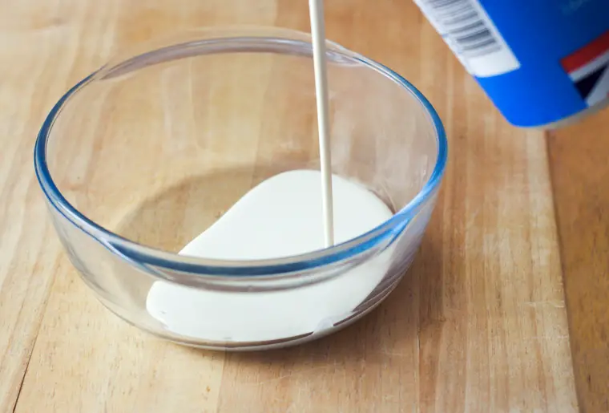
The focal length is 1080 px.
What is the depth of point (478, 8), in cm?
39.5
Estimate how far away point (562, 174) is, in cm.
56.1
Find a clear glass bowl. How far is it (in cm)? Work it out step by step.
Pixel: (211, 159)
Endpoints: (41, 184), (441, 175)
Span in pixels = √((441 − 41)² + (184 − 175)²) = 400 px
Physical span ≈ 20.3 cm
Depth = focal length × physical span / span in pixels = 1080 × 20.3 / 400 = 54.8 cm
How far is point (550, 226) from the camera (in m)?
0.528
